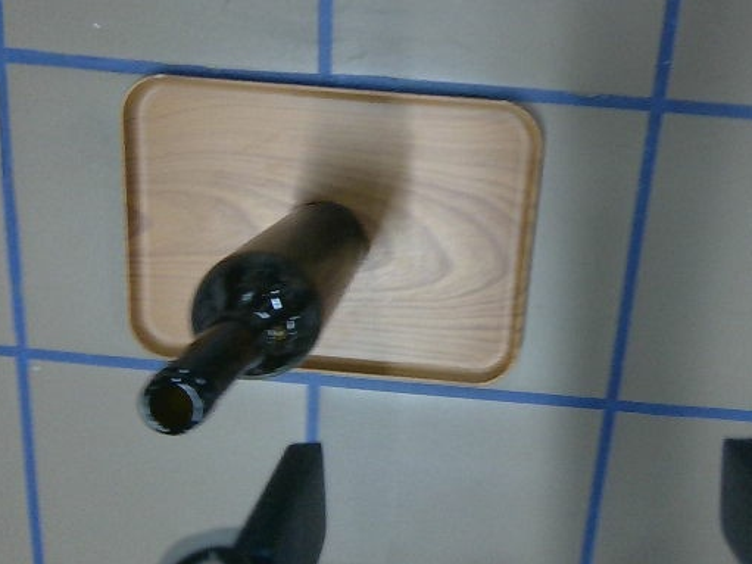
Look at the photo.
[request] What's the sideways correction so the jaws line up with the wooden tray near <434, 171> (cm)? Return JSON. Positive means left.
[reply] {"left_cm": 3.6}
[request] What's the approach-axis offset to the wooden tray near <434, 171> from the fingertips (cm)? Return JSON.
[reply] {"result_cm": 35.6}
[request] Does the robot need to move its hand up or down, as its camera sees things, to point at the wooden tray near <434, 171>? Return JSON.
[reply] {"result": "up"}
